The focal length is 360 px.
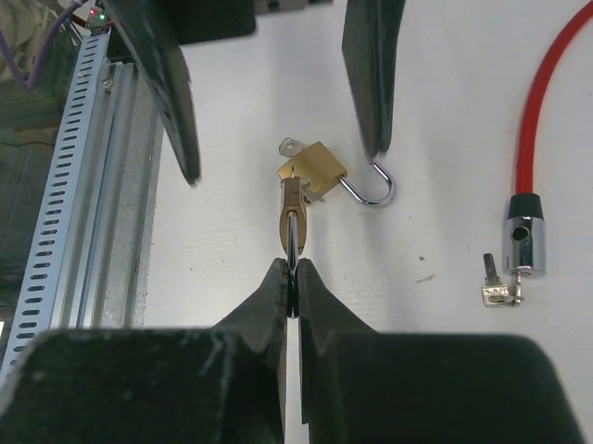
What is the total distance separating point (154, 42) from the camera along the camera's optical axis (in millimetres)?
123

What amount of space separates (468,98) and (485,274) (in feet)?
0.537

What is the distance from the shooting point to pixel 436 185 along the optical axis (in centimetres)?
30.2

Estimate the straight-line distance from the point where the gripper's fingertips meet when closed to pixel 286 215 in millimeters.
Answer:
28

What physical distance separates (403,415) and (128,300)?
0.329 meters

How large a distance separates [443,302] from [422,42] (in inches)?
10.14

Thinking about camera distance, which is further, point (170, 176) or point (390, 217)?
point (170, 176)

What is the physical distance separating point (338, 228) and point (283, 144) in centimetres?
9.9

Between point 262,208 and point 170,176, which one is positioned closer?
point 262,208

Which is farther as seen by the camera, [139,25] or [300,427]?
[300,427]

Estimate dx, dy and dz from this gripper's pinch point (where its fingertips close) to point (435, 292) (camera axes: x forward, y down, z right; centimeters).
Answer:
(12.2, 3.4, 10.5)

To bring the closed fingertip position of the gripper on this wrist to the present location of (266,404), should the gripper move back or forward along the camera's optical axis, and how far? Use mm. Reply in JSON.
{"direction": "back", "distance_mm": 91}

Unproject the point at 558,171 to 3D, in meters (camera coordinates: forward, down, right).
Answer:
(0.289, -0.043, 0.211)

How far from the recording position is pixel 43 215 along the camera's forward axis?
360mm

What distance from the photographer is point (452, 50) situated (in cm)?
34.8

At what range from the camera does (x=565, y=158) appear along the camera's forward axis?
0.292 metres

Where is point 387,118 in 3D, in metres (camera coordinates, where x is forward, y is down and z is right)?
(0.140, -0.041, 0.035)

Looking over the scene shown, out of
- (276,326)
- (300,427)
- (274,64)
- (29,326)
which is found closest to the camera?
(276,326)

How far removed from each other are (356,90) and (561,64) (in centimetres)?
28.5

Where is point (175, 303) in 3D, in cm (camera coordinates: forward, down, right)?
(30.1, 6.7, -10.3)

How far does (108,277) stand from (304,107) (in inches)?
9.55

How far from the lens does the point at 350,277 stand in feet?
0.938

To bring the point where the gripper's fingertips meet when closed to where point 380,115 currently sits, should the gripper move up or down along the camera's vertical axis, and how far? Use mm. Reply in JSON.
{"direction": "up", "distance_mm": 60}

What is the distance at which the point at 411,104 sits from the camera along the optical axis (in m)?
0.334

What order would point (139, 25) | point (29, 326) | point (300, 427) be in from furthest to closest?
point (29, 326) → point (300, 427) → point (139, 25)

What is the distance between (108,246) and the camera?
33.7cm

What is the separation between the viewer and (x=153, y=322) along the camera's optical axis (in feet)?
0.981
